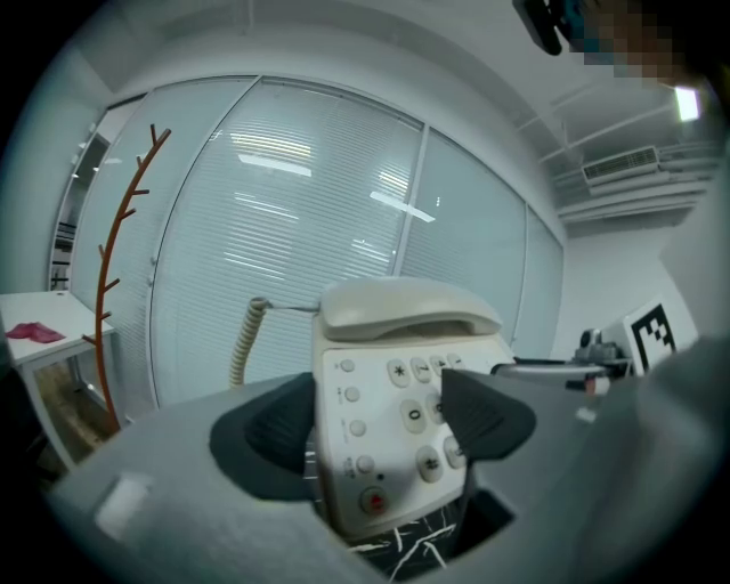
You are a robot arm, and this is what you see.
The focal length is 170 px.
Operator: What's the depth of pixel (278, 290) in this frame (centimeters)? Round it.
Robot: Approx. 64 cm
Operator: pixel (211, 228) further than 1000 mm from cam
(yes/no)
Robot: No
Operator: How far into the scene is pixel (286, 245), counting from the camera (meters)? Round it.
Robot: Approx. 0.64 m
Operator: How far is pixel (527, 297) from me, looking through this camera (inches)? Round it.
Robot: Approx. 42 in
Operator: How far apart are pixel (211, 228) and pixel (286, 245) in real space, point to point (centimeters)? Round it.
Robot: Approx. 34 cm
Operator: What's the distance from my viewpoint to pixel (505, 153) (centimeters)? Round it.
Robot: Approx. 98 cm
